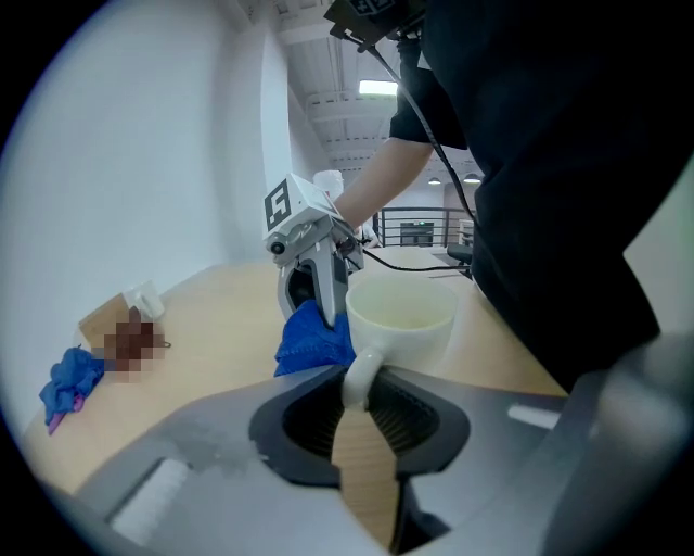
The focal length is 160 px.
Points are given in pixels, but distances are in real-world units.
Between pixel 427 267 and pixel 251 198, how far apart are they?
1071 mm

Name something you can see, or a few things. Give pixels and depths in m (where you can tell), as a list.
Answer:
- cloth [313, 338]: 0.129 m
- mug [397, 321]

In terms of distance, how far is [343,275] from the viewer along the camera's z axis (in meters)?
0.174

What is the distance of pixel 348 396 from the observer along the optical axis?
0.292 feet

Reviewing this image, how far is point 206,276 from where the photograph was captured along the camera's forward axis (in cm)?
54.0

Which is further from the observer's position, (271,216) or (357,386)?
(271,216)

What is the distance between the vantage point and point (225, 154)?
0.710 meters

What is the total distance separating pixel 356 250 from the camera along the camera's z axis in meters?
0.230

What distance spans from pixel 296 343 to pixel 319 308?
3.9 cm

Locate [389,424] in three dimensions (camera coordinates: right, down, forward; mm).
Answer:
(24, 87, 79)

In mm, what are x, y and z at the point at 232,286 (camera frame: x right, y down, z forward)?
(-344, 16, 421)

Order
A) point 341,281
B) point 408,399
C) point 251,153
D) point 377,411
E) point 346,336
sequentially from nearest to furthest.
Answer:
point 408,399 < point 377,411 < point 346,336 < point 341,281 < point 251,153

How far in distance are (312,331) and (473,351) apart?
187 mm

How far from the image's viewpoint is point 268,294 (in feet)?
1.152

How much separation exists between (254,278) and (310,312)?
1.347 feet

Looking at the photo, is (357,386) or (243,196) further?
(243,196)

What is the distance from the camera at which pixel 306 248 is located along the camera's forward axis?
190mm

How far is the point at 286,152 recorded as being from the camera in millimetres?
1044
